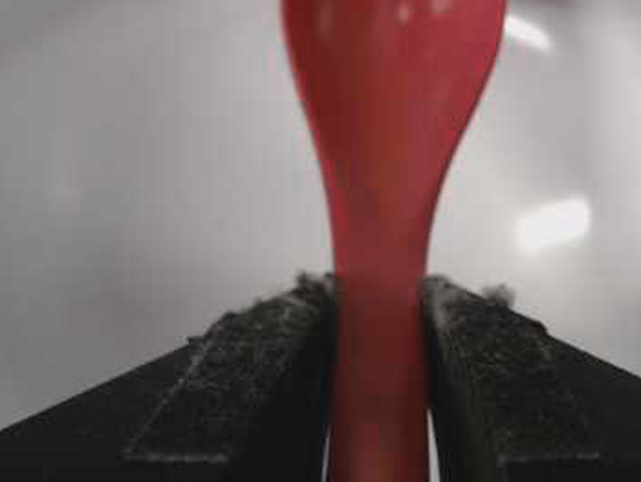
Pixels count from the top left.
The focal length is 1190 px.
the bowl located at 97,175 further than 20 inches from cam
no
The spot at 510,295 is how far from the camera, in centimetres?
23.3 centimetres
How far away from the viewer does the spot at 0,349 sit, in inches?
8.5 inches
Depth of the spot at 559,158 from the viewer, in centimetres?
22.7 centimetres
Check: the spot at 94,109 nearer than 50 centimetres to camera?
yes
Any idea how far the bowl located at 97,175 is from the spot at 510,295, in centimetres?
8.2 centimetres
